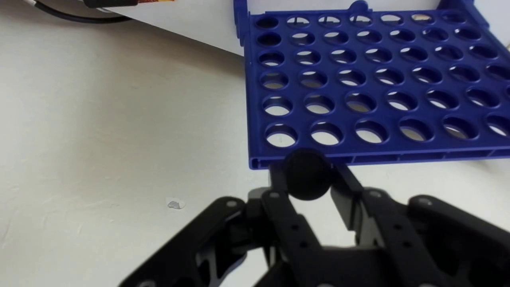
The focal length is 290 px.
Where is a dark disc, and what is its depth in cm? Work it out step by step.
Location: (306, 173)
Endpoints: (288, 154), (323, 194)
Size in pixels = √((323 − 288)² + (194 − 154)²) = 53 px
True size ≈ 3.1 cm
Depth = focal length × true size ÷ size in pixels = 290 × 3.1 ÷ 53 = 17.0 cm
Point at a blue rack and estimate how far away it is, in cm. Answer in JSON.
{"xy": [376, 88], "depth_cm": 24.2}
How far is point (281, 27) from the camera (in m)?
0.293
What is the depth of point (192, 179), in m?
0.328
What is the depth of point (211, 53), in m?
0.457
